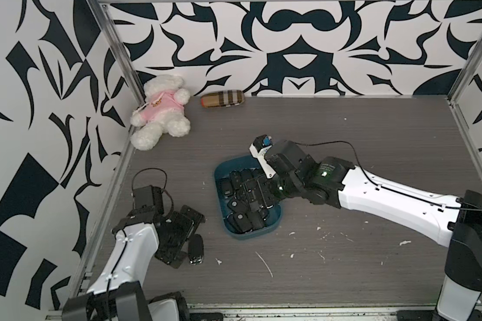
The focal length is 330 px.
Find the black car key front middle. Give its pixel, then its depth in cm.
(227, 187), 96.2 cm
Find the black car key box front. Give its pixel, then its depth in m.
(237, 222), 0.891 m
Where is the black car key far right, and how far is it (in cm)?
(248, 196), 69.1 cm
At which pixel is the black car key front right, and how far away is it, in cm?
(257, 218), 90.1 cm
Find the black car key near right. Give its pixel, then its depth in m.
(239, 211), 0.915 m
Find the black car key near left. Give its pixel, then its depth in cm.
(195, 249), 86.4 cm
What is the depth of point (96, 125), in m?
0.990
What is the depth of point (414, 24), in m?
1.042
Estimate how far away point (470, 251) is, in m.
0.436
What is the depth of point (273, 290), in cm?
82.0
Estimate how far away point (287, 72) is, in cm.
118.1
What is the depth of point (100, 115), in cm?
100.9
